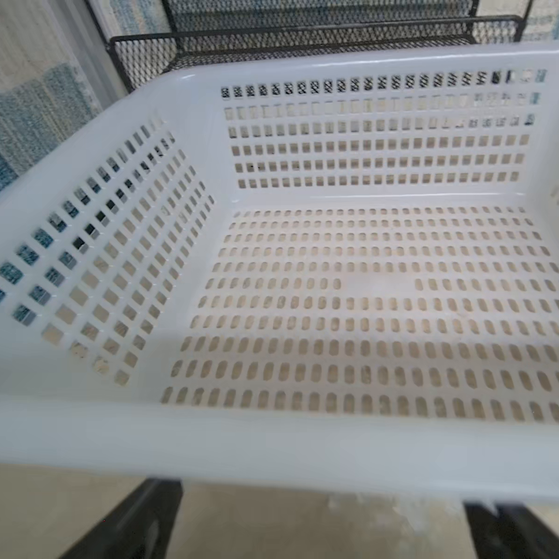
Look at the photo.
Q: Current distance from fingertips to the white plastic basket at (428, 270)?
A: approx. 0.161 metres
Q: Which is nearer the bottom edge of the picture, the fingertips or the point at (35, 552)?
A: the point at (35, 552)
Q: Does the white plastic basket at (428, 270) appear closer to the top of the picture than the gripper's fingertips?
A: yes
